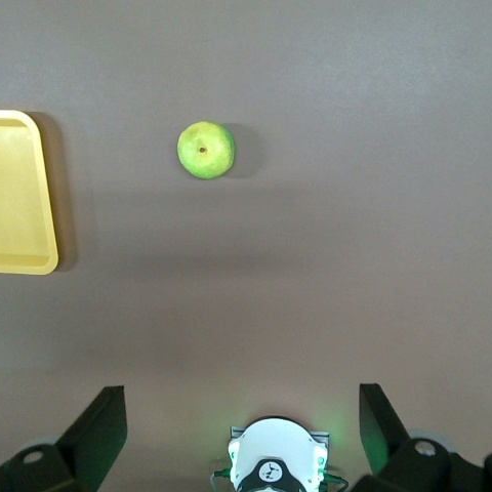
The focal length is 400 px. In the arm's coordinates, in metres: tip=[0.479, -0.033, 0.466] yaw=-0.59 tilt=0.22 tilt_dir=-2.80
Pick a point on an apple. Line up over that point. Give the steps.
Apple: pixel (206, 146)
Going straight down, the gripper lands at: (299, 198)
Offset right in the image ≈ -0.123 m
Offset up in the image ≈ 0.083 m
Image right, in the arm's axes = (cos(yaw), sin(yaw)) = (cos(-0.59), sin(-0.59)) = (0.831, -0.556)
Image up, in the arm's axes = (-sin(yaw), cos(yaw)) = (0.556, 0.831)
Move = offset right × image right + offset up × image up = -0.123 × (0.831, -0.556) + 0.083 × (0.556, 0.831) = (-0.056, 0.137) m
Target = tip + move = (0.479, -0.033) + (-0.056, 0.137) = (0.423, 0.104) m
Distance to move = √((-0.056)² + 0.137²) = 0.148 m
Already lined up (within 0.02 m)? 0.148 ≥ 0.02, so no
